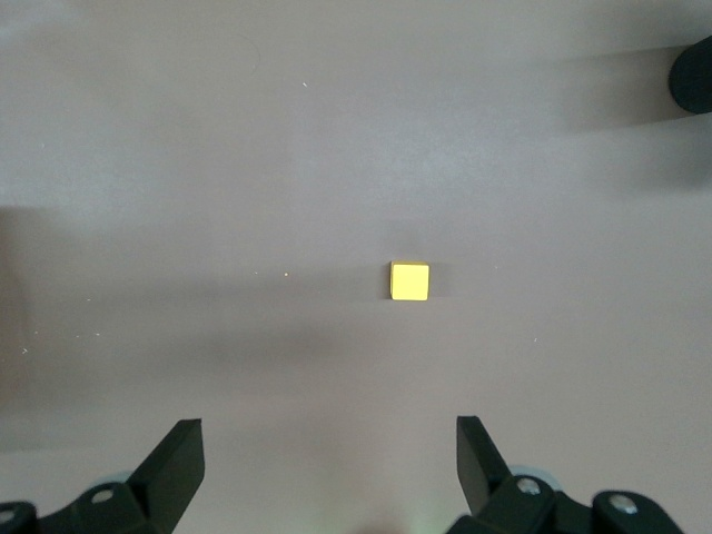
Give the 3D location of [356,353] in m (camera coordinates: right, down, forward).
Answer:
(-0.003, 0.130, 0.665)

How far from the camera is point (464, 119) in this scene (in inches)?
24.11

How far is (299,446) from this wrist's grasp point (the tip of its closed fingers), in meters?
0.58

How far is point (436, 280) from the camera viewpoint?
0.65 metres

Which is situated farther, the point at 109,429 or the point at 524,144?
the point at 109,429

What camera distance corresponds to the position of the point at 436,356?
66.3cm

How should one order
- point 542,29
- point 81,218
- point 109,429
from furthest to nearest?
point 109,429, point 81,218, point 542,29

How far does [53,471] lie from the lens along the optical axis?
0.70 m

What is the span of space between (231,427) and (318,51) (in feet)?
1.92

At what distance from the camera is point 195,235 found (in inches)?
25.34

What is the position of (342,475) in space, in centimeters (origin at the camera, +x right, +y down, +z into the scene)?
(-2.7, 33.5, 69.4)

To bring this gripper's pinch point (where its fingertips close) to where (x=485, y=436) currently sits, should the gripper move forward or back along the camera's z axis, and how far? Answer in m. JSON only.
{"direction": "back", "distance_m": 0.027}

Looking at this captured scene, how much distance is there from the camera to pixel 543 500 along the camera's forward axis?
100 mm

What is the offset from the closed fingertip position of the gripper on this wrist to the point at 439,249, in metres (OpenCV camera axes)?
(0.131, -0.088, 0.476)

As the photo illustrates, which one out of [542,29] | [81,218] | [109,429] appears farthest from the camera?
[109,429]

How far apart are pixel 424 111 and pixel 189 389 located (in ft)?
1.82

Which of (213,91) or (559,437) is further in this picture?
(559,437)

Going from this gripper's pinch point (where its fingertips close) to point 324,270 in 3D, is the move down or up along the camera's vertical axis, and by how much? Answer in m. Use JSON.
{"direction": "up", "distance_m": 0.057}

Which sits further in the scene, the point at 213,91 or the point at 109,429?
the point at 109,429

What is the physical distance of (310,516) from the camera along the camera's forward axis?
2.316 ft

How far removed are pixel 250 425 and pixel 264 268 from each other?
10.03 inches

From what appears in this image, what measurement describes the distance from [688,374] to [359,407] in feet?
1.68

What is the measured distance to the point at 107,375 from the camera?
677 mm

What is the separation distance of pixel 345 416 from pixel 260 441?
0.469ft

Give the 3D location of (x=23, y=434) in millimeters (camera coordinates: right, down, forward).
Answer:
(-545, 270, 695)

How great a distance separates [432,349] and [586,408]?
0.26 meters

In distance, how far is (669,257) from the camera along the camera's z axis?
0.63 metres
